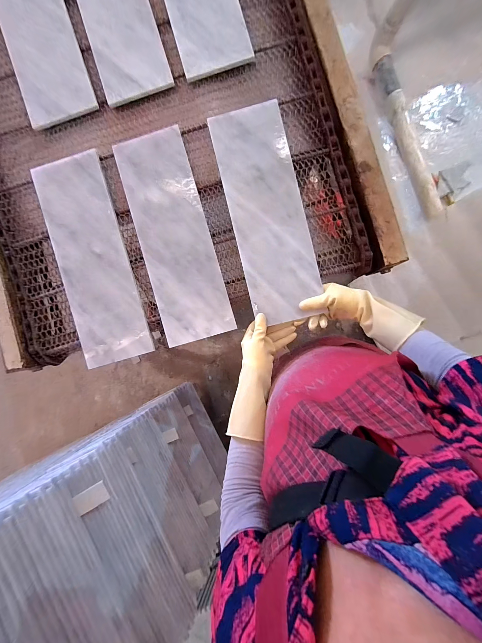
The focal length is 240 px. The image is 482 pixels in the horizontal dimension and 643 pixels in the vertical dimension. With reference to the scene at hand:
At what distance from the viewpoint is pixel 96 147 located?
0.564 metres

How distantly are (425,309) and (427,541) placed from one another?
1.568m

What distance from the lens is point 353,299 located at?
488 millimetres

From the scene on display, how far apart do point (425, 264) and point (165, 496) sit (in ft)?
5.095

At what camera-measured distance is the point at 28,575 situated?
380 millimetres

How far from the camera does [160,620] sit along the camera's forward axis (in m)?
0.506

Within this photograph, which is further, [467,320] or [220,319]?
[467,320]

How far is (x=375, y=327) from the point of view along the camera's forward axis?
0.459 metres

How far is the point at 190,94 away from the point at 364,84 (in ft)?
4.981

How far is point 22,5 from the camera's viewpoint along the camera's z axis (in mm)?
565

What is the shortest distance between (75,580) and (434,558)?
59.7cm

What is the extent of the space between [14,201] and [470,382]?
91.9 cm

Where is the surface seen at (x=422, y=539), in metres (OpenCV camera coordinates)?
(0.096, 0.115, 0.127)

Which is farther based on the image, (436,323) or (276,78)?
(436,323)

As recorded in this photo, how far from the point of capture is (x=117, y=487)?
1.873 feet

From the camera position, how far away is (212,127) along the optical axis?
53.2cm

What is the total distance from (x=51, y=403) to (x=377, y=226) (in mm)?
1853

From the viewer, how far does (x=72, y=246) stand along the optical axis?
0.553 meters

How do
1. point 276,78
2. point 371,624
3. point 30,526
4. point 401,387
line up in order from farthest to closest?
point 276,78
point 30,526
point 401,387
point 371,624

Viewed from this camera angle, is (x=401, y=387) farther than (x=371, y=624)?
Yes

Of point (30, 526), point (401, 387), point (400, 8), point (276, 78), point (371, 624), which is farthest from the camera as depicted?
point (400, 8)

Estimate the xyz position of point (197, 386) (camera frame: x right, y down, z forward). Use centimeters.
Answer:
(-24.3, 36.1, 134.4)

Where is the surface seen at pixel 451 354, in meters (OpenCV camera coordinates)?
(0.324, 0.051, 0.370)
